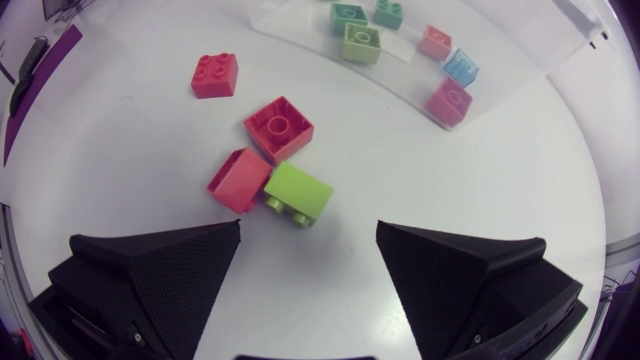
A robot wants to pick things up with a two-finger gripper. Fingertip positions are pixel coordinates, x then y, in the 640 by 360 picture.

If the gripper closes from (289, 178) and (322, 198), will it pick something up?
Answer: No

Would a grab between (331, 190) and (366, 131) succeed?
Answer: No

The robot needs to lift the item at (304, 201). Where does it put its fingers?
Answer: [[275, 235], [314, 171]]

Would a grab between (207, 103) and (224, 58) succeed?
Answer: Yes

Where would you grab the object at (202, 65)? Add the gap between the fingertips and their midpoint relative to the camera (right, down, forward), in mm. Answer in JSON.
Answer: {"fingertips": [[188, 82], [248, 77]], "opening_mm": 54, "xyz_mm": [-77, -73, 166]}

